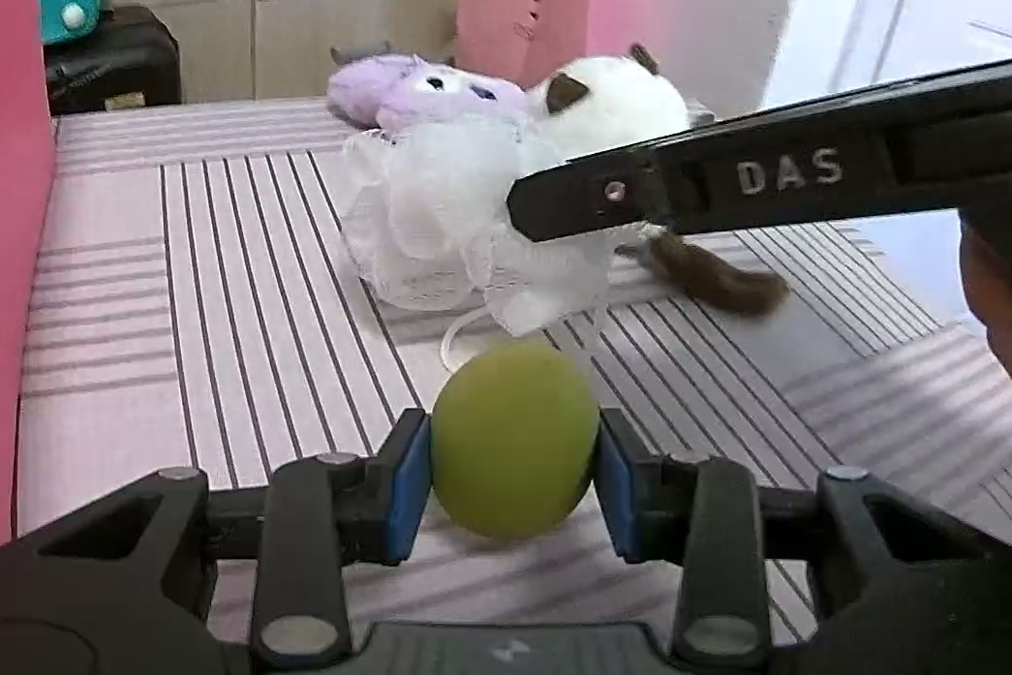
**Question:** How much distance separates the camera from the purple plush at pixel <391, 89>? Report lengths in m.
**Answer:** Estimated at 0.335 m.

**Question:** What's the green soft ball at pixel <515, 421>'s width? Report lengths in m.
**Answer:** Best guess: 0.031 m.

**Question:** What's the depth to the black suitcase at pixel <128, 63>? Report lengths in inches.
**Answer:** That's 28.6 in.

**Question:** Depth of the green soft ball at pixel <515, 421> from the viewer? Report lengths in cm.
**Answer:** Somewhere near 12.9 cm.

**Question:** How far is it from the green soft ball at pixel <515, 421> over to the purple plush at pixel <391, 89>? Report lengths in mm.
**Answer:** I get 240 mm.

